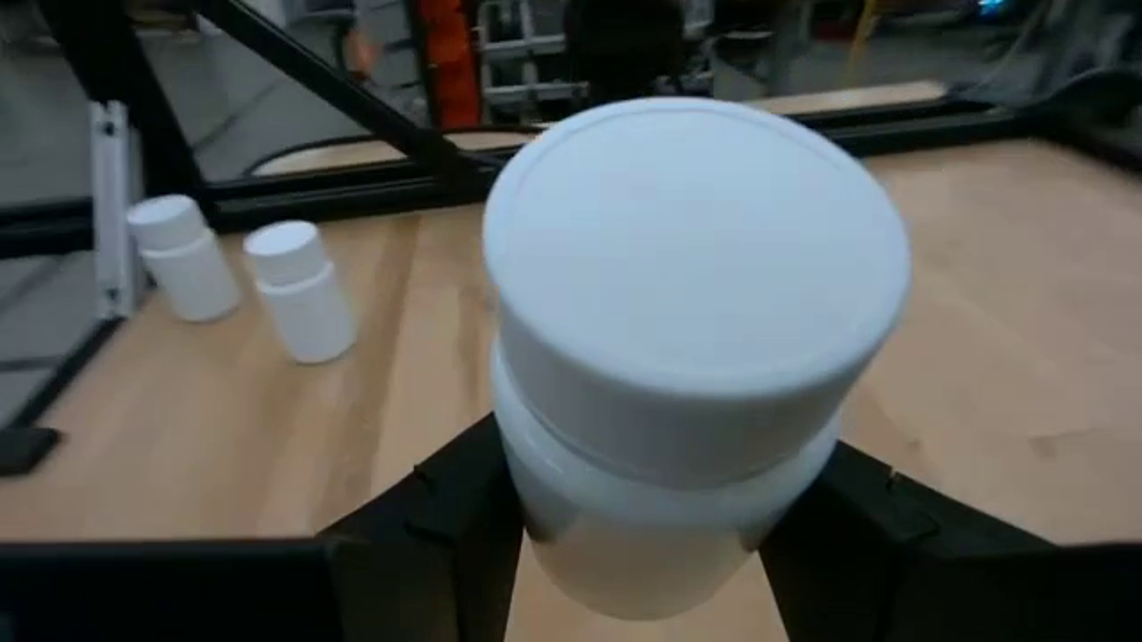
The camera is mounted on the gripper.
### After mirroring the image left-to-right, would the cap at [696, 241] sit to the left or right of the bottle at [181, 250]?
left

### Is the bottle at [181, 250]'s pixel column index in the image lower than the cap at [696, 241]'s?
yes

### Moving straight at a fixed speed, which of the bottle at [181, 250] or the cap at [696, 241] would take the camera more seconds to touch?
the bottle

